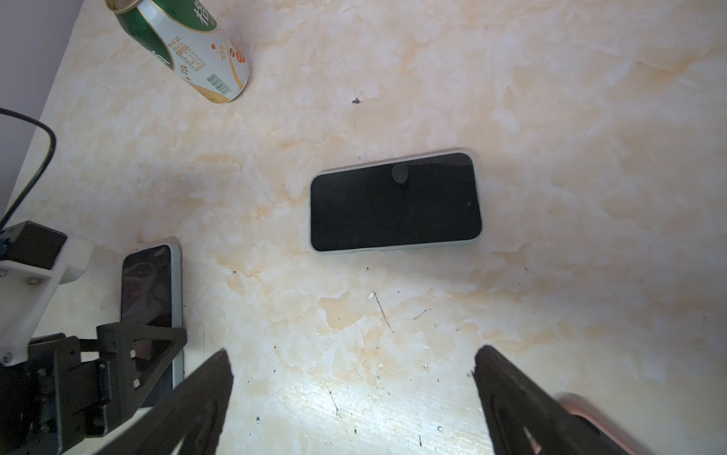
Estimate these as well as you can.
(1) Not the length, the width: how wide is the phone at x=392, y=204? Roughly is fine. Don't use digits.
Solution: three inches
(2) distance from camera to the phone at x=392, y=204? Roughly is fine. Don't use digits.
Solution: nine inches
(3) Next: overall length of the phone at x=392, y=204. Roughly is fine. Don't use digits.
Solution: six inches
